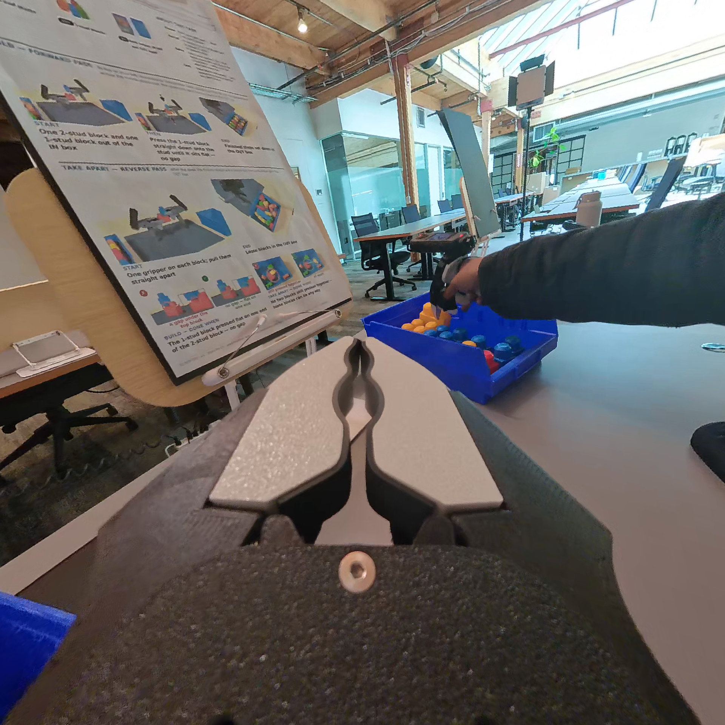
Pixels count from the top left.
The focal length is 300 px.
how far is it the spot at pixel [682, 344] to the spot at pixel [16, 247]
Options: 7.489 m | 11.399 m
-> 7.489 m
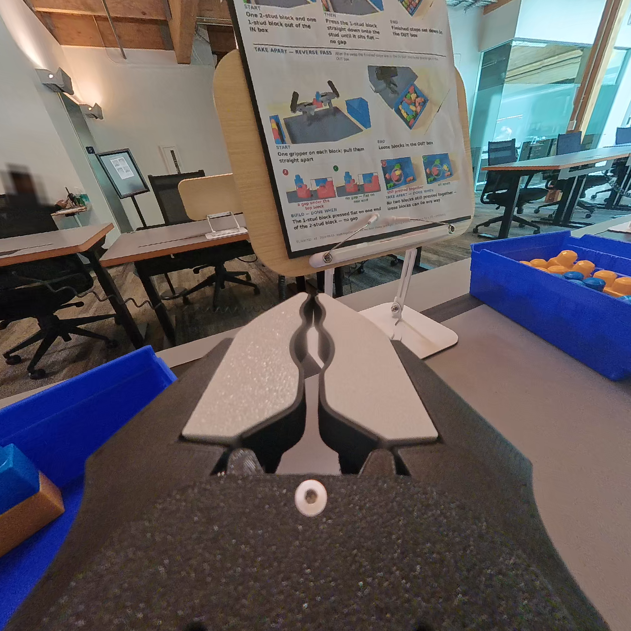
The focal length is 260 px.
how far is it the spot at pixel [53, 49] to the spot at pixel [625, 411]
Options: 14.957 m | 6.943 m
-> 6.943 m
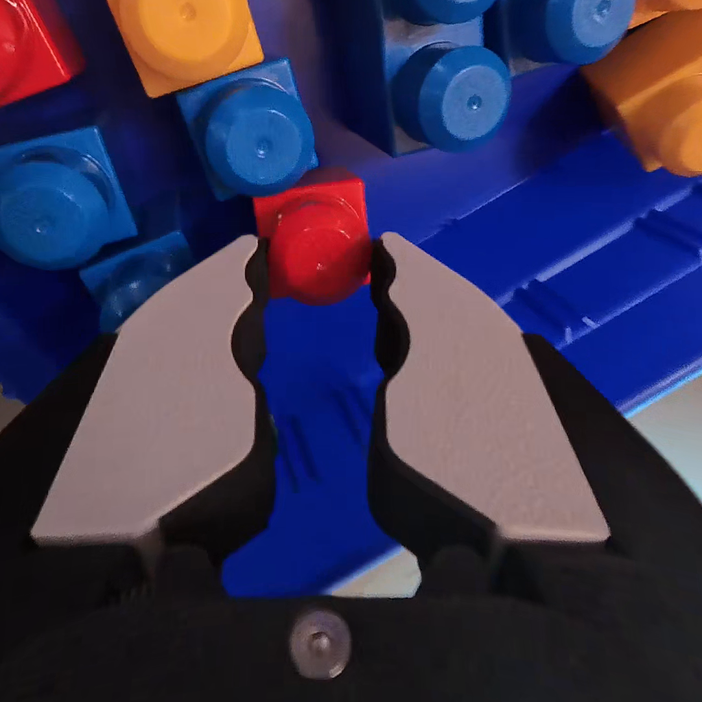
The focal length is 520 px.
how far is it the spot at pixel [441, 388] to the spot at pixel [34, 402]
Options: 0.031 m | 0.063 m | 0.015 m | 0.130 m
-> 0.063 m
